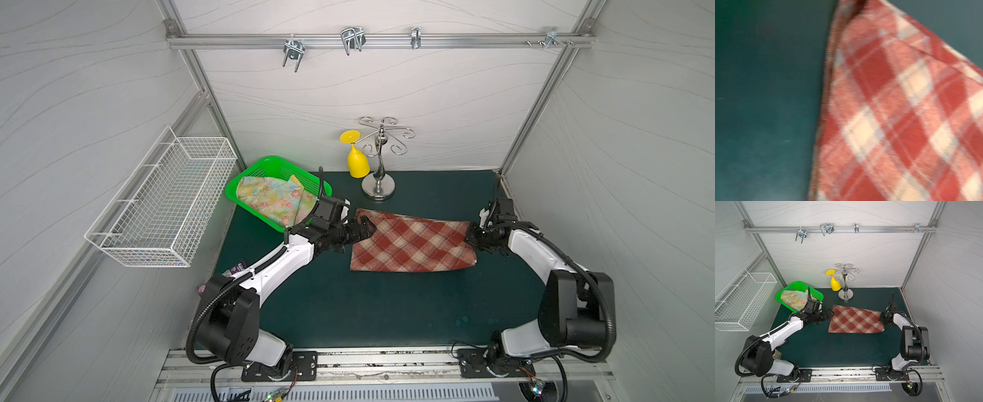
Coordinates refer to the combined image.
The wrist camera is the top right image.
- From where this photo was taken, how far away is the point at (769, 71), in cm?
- 20.0cm
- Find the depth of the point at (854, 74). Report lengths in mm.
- 219mm
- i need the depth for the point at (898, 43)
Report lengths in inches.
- 9.2in
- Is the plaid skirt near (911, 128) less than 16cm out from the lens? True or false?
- false
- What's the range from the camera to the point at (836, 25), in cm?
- 22.4cm
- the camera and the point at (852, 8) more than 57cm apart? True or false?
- false
